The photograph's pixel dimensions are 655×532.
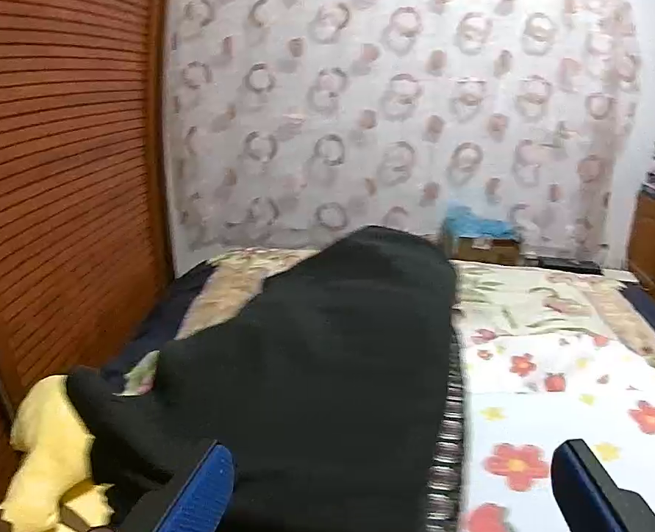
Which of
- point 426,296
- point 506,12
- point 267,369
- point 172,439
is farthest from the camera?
point 506,12

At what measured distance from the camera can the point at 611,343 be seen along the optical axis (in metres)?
0.760

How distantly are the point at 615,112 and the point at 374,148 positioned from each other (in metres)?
1.157

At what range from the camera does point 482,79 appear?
180.2 cm

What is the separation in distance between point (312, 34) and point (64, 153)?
1379 mm

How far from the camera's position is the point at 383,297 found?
10.29 inches

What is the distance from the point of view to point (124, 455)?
143 millimetres

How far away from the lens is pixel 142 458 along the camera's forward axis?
141 millimetres

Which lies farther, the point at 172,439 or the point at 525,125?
the point at 525,125

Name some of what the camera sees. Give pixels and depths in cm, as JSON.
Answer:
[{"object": "yellow cloth", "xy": [50, 467], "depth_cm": 32.8}, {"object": "folded black garment", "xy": [315, 408], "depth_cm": 18.9}]

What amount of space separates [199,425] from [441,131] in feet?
6.313

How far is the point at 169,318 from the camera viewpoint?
3.204ft

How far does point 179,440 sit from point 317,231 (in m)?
1.930

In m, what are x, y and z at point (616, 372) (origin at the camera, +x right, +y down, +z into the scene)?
(0.529, 0.185, 0.699)

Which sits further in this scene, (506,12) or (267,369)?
(506,12)

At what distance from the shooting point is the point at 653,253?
1743 millimetres

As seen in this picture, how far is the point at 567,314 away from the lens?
108.6 centimetres

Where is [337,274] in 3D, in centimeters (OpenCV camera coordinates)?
(0.6, 0.6, 30.2)
